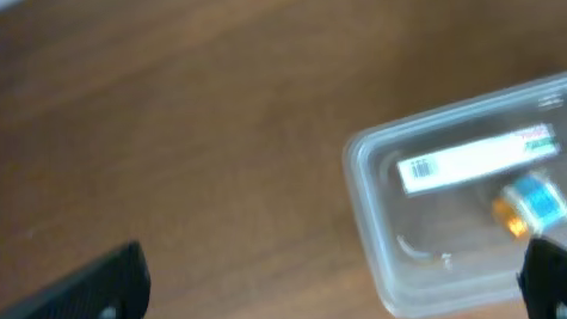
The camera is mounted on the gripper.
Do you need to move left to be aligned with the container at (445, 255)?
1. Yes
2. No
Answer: 2.
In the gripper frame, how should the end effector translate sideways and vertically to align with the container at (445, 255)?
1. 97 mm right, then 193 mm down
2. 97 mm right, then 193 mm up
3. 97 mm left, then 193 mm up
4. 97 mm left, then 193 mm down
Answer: 1.
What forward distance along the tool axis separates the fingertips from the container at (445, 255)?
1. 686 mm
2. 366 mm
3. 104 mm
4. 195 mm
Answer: 4.
